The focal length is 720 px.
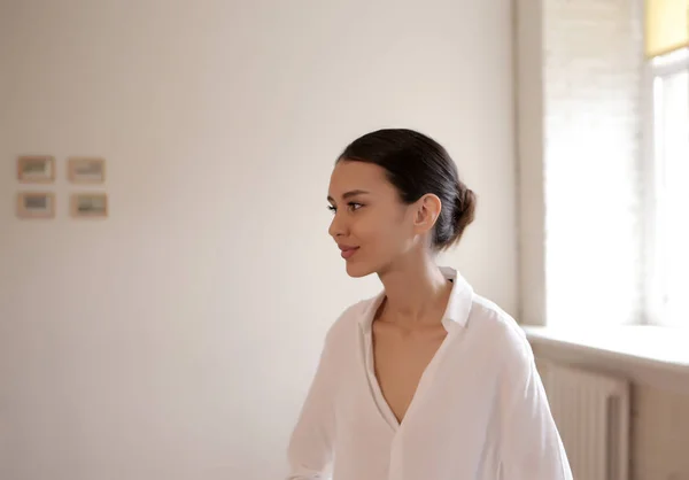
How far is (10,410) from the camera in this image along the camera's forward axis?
8.44 feet

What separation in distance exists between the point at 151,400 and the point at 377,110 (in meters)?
1.45

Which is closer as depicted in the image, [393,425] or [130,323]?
[393,425]

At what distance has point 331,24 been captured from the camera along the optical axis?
116 inches

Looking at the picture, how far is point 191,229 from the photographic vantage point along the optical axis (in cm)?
275

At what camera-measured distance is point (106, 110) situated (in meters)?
2.68

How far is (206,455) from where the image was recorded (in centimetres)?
277

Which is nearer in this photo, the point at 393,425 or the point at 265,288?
the point at 393,425

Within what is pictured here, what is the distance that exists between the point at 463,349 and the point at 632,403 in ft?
5.05

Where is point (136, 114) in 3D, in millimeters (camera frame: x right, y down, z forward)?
(-779, -470, 2709)

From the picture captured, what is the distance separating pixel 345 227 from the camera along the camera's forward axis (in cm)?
129

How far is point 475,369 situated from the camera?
1220 mm

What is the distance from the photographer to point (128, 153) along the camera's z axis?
2.70m

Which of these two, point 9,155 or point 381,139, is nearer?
point 381,139

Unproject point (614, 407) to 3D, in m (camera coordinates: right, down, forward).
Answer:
(0.93, 0.58, 2.50)

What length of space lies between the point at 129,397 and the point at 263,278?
2.18ft

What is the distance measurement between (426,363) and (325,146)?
68.4 inches

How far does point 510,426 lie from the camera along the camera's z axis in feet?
3.91

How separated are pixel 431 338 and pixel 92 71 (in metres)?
1.90

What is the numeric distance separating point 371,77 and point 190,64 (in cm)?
74

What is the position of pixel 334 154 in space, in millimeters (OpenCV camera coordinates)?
(-39, -345, 2926)
